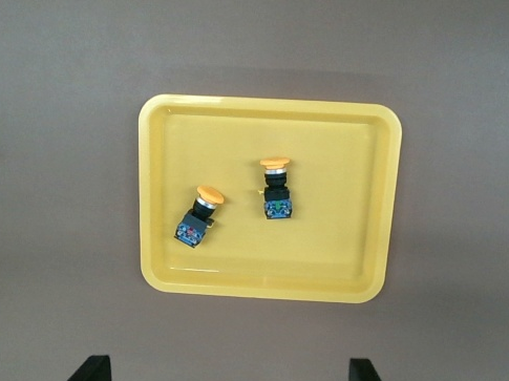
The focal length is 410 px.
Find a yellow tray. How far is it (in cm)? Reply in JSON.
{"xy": [323, 254], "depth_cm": 57.4}
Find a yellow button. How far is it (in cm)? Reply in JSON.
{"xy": [209, 194], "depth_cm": 53.2}
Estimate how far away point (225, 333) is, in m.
0.60
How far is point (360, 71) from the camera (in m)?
0.52
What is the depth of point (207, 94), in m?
0.53
